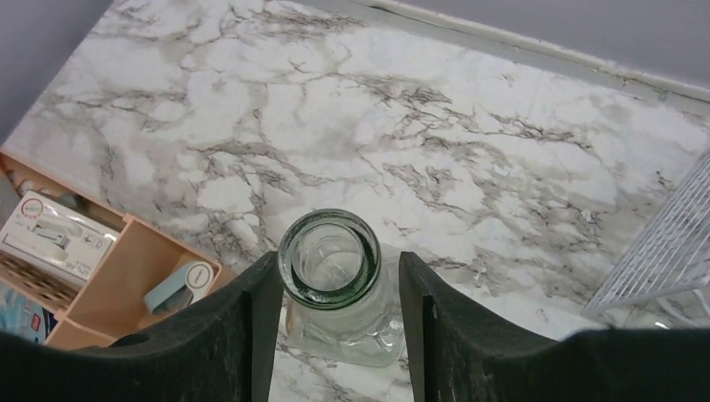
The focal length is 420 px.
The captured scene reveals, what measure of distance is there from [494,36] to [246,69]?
0.277 meters

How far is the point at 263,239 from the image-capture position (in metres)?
0.389

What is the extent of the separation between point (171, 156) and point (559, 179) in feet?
1.266

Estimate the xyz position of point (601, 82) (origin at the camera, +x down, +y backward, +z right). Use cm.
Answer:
(-12.3, -42.7, 25.5)

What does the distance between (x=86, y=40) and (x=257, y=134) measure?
26.1 cm

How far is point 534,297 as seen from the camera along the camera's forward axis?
35.3 centimetres

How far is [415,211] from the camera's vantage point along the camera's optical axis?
390 millimetres

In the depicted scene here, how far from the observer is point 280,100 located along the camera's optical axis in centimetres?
44.6

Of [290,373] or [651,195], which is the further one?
[651,195]

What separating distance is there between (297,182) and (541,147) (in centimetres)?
24.1

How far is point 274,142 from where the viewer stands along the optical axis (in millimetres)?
427

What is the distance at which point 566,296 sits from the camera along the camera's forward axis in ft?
1.153

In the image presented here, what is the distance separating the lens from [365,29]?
47.4 cm

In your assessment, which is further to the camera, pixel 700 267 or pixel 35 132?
pixel 35 132

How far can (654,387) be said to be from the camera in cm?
3.1

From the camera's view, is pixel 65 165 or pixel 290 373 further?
pixel 65 165

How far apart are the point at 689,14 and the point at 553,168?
0.176 meters

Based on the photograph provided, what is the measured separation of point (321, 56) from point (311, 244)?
0.388m

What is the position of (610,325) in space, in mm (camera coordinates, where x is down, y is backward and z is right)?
(104, -339, 212)

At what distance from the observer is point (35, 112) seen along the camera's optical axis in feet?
1.518

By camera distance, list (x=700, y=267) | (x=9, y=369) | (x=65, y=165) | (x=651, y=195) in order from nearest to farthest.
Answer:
(x=9, y=369), (x=700, y=267), (x=651, y=195), (x=65, y=165)

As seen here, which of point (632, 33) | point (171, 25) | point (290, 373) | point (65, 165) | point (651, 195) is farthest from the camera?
point (171, 25)

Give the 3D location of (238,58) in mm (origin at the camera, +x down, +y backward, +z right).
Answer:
(-160, -471, -132)
